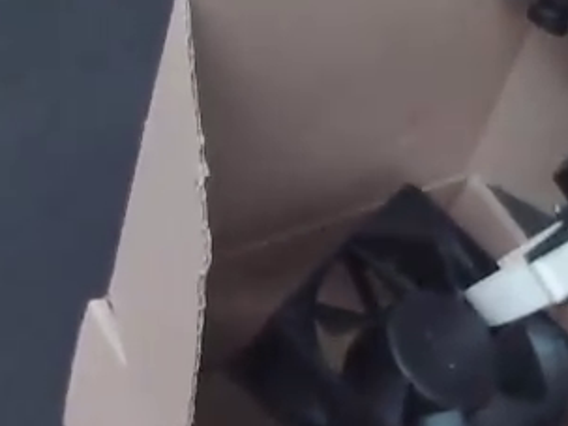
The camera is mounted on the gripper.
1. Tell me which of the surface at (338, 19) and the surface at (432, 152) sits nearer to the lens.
The surface at (338, 19) sits closer.
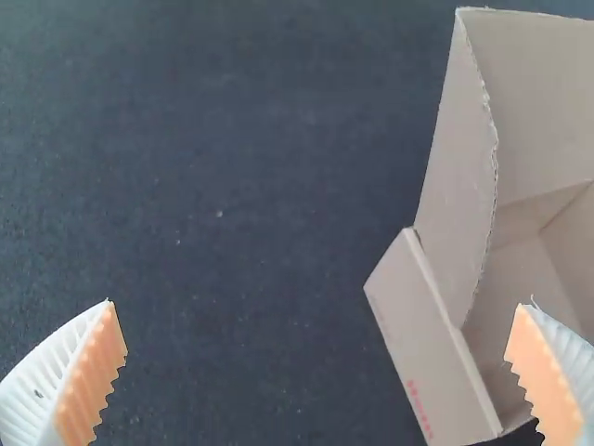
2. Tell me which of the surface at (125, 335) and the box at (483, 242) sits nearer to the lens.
The box at (483, 242) sits closer.
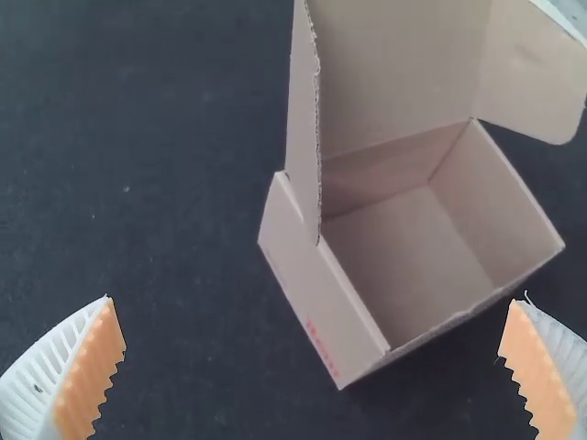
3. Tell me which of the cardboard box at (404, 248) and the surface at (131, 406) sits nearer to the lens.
The surface at (131, 406) sits closer.
